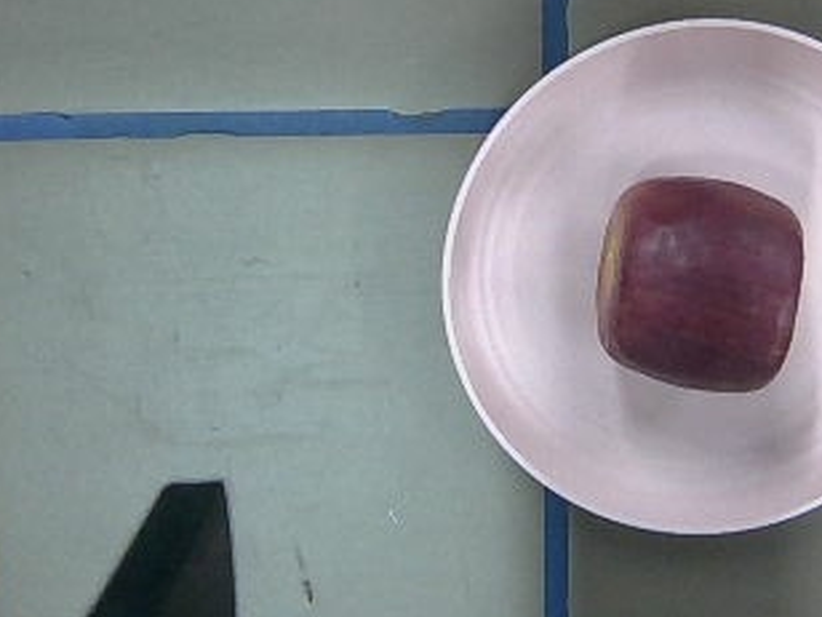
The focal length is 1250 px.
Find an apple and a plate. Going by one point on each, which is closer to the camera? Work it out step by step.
Apple: pixel (703, 279), depth ≈ 41.2 cm
Plate: pixel (519, 297), depth ≈ 48.8 cm
Comparison: 41.2 < 48.8
Answer: apple
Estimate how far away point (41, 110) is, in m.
0.480
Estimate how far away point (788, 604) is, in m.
0.517
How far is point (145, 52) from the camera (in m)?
0.477
